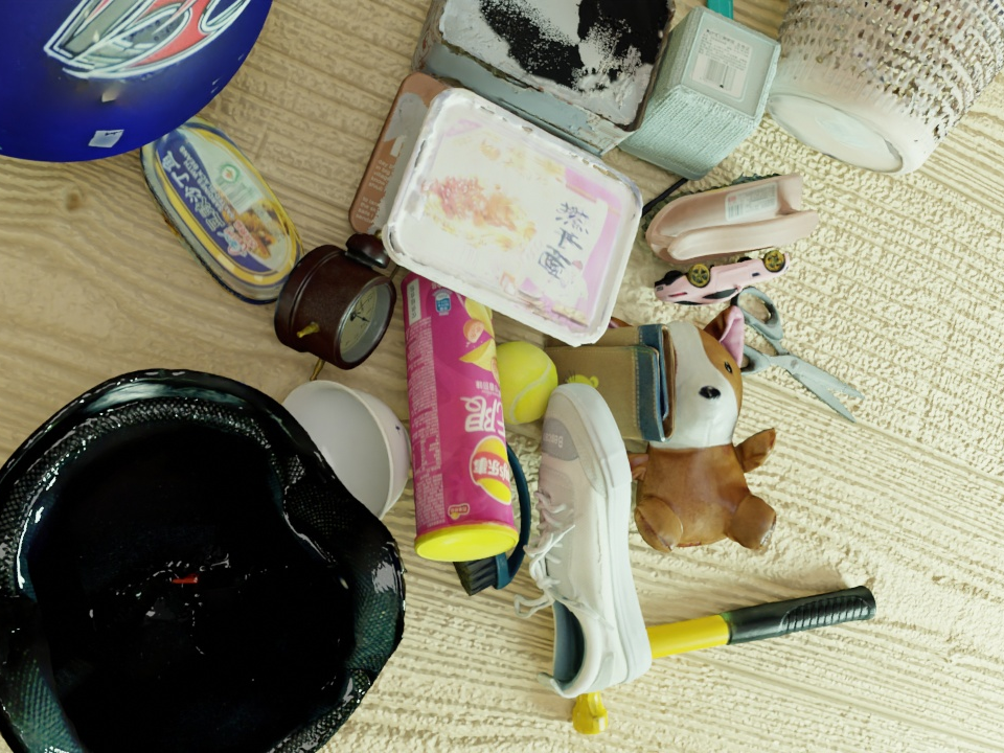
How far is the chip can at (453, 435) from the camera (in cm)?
69.5
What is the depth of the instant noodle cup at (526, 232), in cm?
68.7
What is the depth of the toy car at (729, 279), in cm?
82.0
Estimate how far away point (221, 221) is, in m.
0.670
